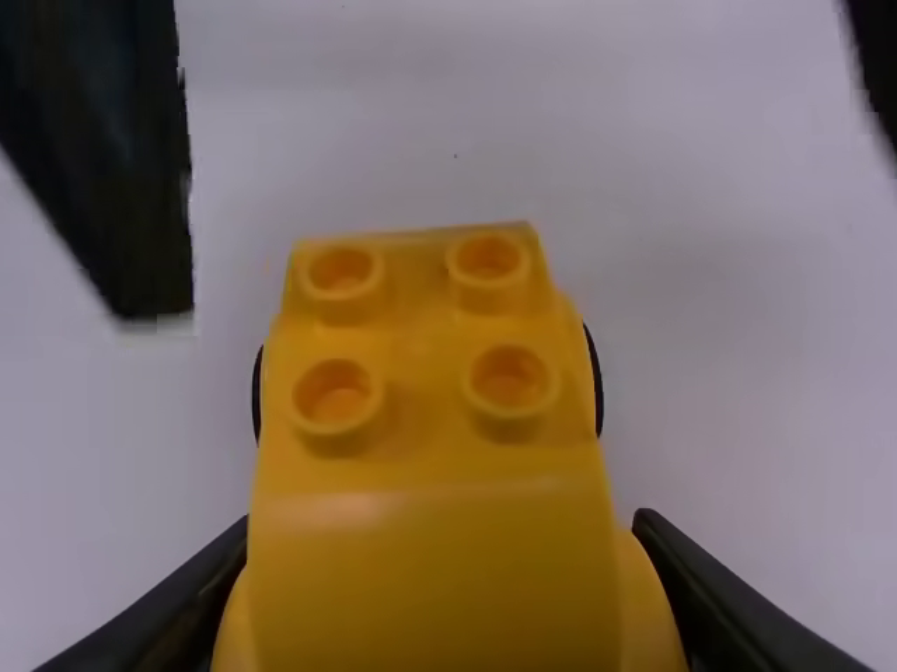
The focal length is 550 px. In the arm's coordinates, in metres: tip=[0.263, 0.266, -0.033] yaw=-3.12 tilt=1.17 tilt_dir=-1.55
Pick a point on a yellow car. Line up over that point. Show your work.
Yellow car: pixel (421, 378)
Where the gripper would land: (454, 543)
Gap right in the image ≈ -0.003 m
Gap up in the image ≈ 0.004 m
Image right, in the arm's axes = (cos(yaw), sin(yaw)) = (cos(-3.12), sin(-3.12)) = (-1.000, -0.022)
Image up, in the arm's axes = (-sin(yaw), cos(yaw)) = (0.022, -1.000)
Move = gap right × image right + gap up × image up = -0.003 × (-1.000, -0.022) + 0.004 × (0.022, -1.000) = (0.003, -0.004) m
Goal = tip + move = (0.263, 0.266) + (0.003, -0.004) = (0.266, 0.262) m
Length of the move = √(0.003² + (-0.004)²) = 0.005 m
Already lined up (within 0.02 m)? 0.005 < 0.02, so yes
